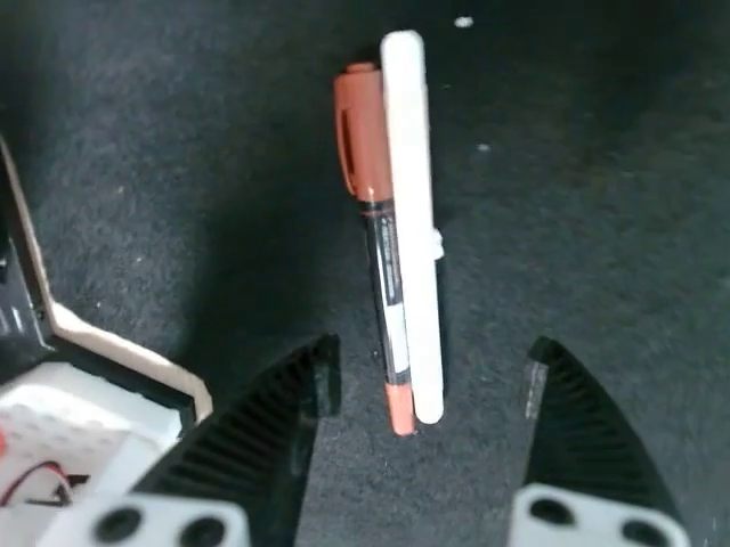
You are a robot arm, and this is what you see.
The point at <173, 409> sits 0.212 m from the camera.
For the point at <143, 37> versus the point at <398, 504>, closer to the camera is the point at <143, 37>.
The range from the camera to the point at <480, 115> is 0.178 m.
